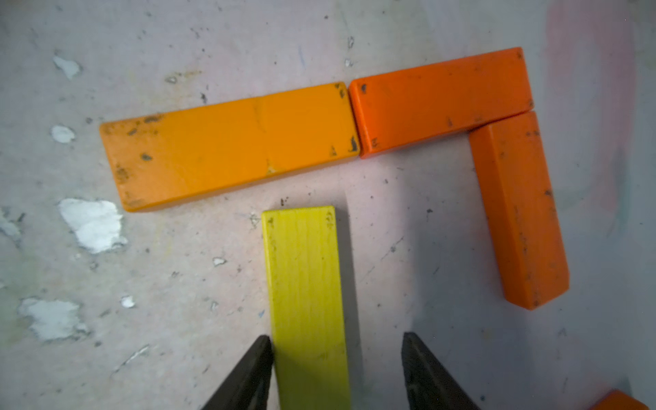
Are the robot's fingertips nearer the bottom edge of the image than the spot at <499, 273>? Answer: yes
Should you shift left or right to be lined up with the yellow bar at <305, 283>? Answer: left
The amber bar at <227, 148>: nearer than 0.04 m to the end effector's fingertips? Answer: no
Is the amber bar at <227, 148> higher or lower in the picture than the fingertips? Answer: higher
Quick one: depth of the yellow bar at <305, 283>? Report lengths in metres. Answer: approximately 0.089 m
